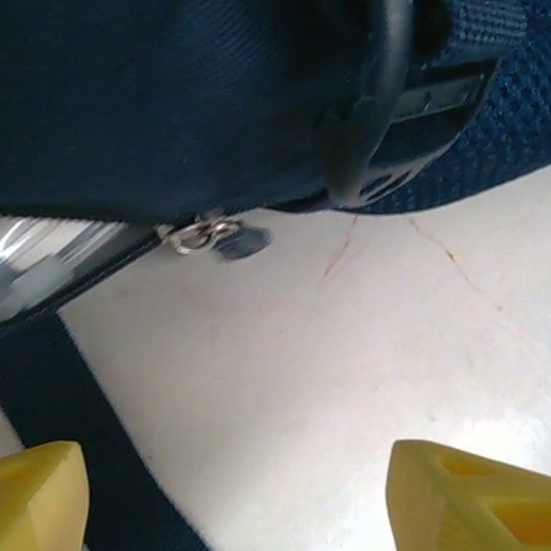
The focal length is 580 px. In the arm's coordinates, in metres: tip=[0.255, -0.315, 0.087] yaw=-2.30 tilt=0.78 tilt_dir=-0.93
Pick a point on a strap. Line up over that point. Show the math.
Strap: pixel (94, 430)
Spot straight below the gripper: (190, 458)
Offset right in the picture ~ -0.027 m
Offset up in the picture ~ 0.007 m
Picture right, in the arm's axes = (cos(yaw), sin(yaw)) = (cos(-2.30), sin(-2.30)) = (-0.666, -0.746)
Picture up, in the arm's axes = (-sin(yaw), cos(yaw)) = (0.746, -0.666)
Move = offset right * picture right + offset up * picture up = -0.027 * (-0.666, -0.746) + 0.007 * (0.746, -0.666) = (0.023, 0.015) m
Target = tip + move = (0.255, -0.315) + (0.023, 0.015) = (0.278, -0.300) m
Length of the move = sqrt(0.023**2 + 0.015**2) = 0.027 m
Already lined up (within 0.02 m)? 0.027 >= 0.02, so no
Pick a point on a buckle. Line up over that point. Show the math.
Buckle: pixel (417, 54)
Spot straight below the gripper: (190, 458)
Offset right in the picture ~ 0.014 m
Offset up in the picture ~ 0.049 m
Picture right, in the arm's axes = (cos(yaw), sin(yaw)) = (cos(-2.30), sin(-2.30)) = (-0.666, -0.746)
Picture up, in the arm's axes = (-sin(yaw), cos(yaw)) = (0.746, -0.666)
Move = offset right * picture right + offset up * picture up = 0.014 * (-0.666, -0.746) + 0.049 * (0.746, -0.666) = (0.027, -0.043) m
Target = tip + move = (0.255, -0.315) + (0.027, -0.043) = (0.282, -0.358) m
Length of the move = sqrt(0.027**2 + (-0.043)**2) = 0.051 m
Already lined up (within 0.02 m)? 0.051 >= 0.02, so no
